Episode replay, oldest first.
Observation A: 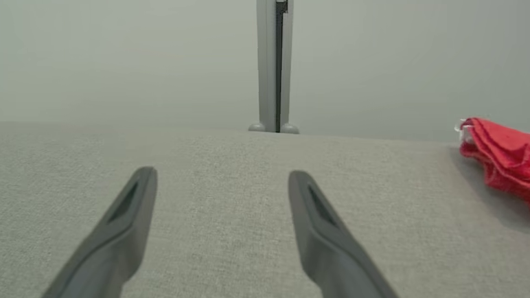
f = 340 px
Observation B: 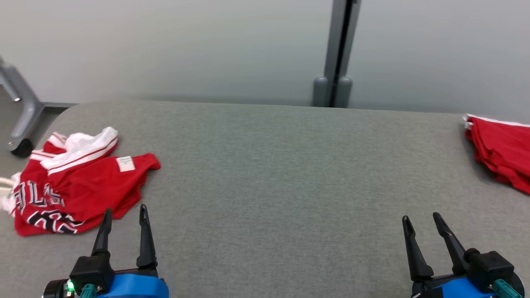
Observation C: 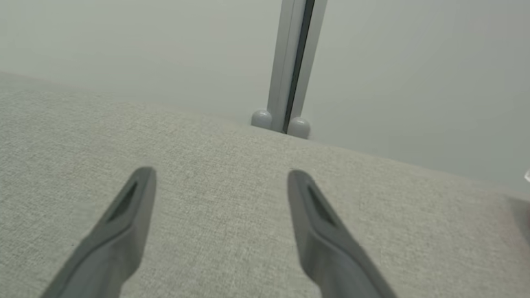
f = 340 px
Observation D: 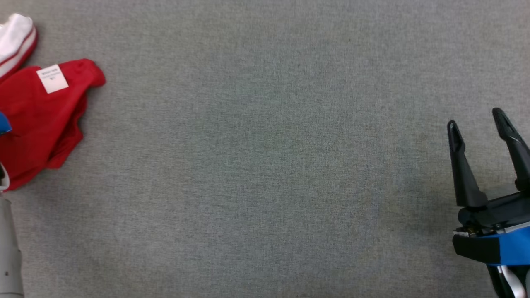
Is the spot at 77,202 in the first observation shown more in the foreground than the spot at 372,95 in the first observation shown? Yep.
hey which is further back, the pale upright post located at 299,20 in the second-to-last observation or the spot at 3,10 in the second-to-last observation The spot at 3,10 in the second-to-last observation.
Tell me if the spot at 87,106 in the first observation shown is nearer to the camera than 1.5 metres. Yep.
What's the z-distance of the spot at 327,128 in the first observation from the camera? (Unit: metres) 0.717 metres.
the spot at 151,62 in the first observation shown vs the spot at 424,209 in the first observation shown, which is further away The spot at 151,62 in the first observation shown.
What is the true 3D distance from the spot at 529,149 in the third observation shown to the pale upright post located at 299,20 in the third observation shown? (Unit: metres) 0.398 metres.
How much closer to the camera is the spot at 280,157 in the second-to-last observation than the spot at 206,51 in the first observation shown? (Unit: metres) 0.381 metres.
